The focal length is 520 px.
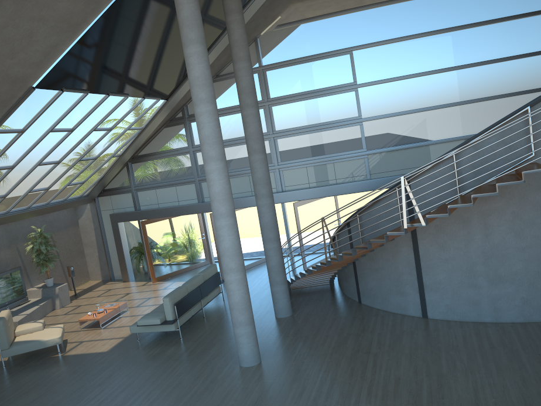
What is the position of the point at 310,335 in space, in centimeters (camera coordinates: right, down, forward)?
(74, 246, 960)

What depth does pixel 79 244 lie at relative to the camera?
17.7 metres

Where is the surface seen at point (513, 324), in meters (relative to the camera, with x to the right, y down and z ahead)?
(4.05, 2.02, 8.66)

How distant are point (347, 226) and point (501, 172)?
3.42 m

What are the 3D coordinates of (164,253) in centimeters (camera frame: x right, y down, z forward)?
(-338, 162, 1644)

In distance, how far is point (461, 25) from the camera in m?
13.2

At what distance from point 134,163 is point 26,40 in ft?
28.1

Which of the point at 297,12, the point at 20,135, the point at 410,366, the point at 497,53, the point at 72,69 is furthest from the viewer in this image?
the point at 297,12

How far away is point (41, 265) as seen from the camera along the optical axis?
1497 cm

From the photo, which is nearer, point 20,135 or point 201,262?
point 20,135

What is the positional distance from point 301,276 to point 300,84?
19.5ft

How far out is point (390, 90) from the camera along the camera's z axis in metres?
13.6

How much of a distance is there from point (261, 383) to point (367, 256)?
3647mm

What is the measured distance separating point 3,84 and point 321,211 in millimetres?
9130

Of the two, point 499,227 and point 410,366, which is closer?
point 410,366

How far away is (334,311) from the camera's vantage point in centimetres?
1072

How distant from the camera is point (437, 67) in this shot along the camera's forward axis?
529 inches

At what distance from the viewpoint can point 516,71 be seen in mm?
13232

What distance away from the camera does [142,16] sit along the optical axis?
9.28 metres

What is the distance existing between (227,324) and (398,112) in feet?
23.1

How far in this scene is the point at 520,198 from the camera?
8397mm

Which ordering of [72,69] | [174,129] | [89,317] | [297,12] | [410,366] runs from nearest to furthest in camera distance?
[410,366] → [72,69] → [89,317] → [297,12] → [174,129]

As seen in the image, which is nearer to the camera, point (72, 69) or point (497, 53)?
point (72, 69)
